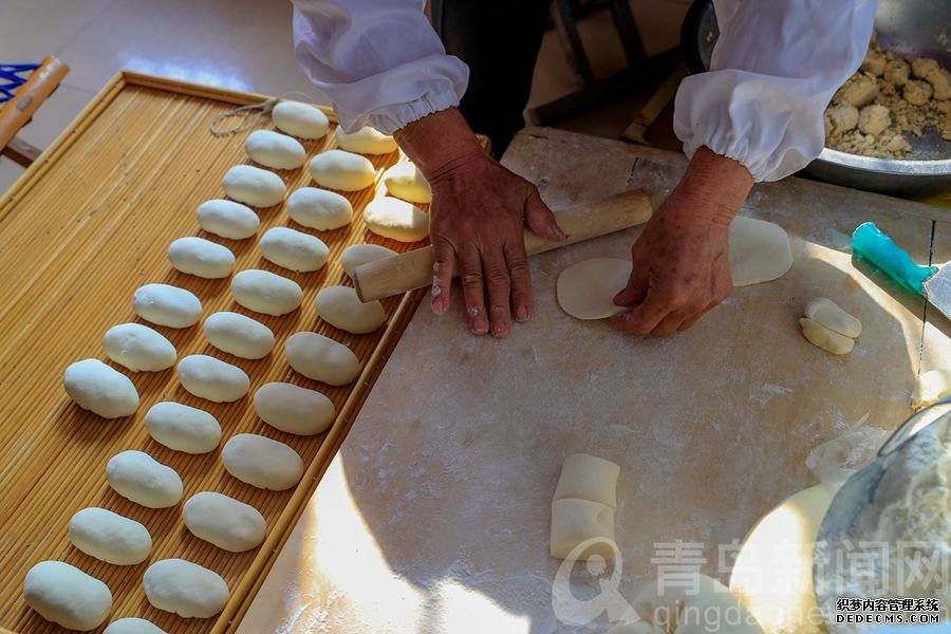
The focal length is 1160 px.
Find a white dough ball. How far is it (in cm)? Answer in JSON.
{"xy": [185, 589], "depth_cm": 98.6}
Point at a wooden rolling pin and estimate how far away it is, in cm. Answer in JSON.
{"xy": [566, 219], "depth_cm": 112.4}
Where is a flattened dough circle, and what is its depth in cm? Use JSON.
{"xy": [593, 287], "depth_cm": 111.0}
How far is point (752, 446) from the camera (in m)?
1.02
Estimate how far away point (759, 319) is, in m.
1.09
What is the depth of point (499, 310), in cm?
108.2
